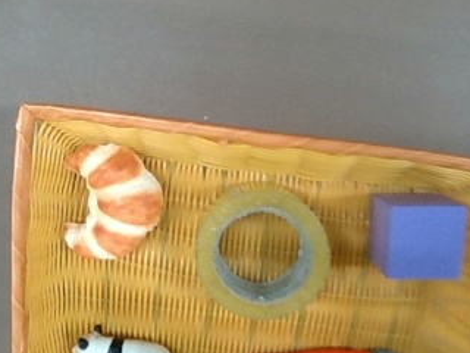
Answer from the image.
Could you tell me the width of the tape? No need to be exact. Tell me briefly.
Around 11 cm across.
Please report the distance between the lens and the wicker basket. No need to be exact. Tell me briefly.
Roughly 53 cm.
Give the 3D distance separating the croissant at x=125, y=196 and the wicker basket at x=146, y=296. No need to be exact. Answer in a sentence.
The distance is about 11 cm.
